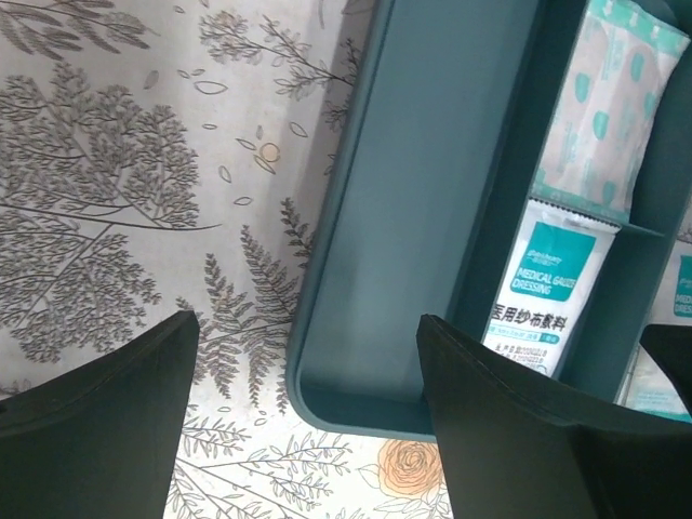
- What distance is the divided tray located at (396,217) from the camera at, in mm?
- 199 millimetres.
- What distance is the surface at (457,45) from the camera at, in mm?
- 194 millimetres.
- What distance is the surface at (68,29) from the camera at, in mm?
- 152 millimetres.
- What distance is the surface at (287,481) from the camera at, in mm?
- 208 millimetres.
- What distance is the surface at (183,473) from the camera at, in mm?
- 192 millimetres.
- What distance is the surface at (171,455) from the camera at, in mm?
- 119 millimetres.
